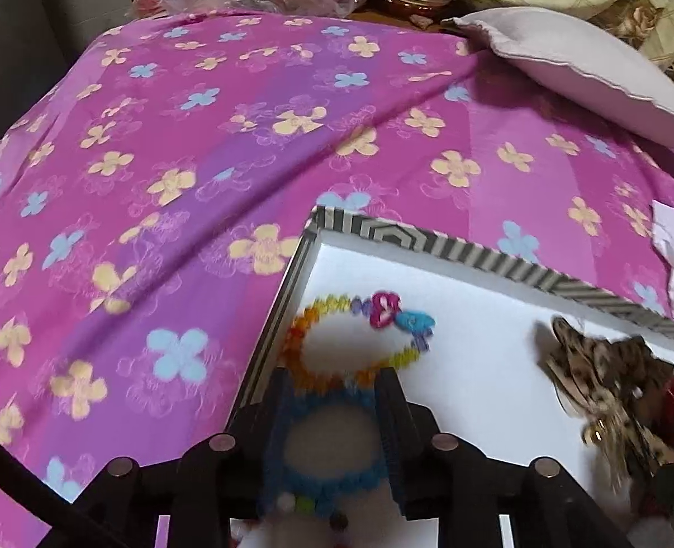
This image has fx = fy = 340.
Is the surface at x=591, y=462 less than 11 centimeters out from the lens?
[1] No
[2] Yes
[1] No
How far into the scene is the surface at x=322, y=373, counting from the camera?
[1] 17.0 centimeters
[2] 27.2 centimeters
[1] 17.0 centimeters
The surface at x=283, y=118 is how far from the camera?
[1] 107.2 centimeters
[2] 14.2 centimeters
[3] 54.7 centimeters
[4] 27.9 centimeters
[4] 27.9 centimeters
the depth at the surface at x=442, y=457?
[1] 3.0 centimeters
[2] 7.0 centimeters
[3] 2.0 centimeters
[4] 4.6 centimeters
[2] 7.0 centimeters
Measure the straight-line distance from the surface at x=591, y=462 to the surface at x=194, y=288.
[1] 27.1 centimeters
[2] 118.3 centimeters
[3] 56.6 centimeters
[1] 27.1 centimeters
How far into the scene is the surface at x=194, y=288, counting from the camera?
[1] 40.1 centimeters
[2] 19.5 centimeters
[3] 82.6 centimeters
[2] 19.5 centimeters
